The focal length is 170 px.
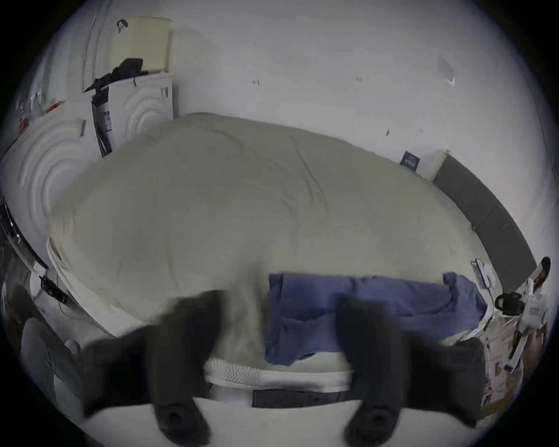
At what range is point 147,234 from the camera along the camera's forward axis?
237 millimetres

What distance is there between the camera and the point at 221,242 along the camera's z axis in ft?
0.853

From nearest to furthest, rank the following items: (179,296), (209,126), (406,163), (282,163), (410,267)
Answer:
(179,296), (410,267), (282,163), (209,126), (406,163)

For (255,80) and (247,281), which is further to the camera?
(255,80)

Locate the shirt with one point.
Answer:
(377,298)

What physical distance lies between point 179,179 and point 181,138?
0.339 metres

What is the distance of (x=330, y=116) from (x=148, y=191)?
1090 mm

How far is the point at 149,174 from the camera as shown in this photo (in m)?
0.352

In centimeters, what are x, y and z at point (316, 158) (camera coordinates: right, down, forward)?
(14.0, -24.7, 58.1)

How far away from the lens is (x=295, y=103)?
882 mm

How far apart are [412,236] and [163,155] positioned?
0.811 meters

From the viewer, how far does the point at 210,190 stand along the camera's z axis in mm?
343

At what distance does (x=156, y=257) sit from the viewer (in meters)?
0.214

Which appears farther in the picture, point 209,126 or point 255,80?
point 255,80

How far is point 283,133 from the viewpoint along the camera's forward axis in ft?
2.532

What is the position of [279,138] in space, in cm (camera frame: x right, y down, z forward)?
(-0.2, -38.7, 68.0)

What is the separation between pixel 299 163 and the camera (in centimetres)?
51.5

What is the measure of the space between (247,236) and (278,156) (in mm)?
350
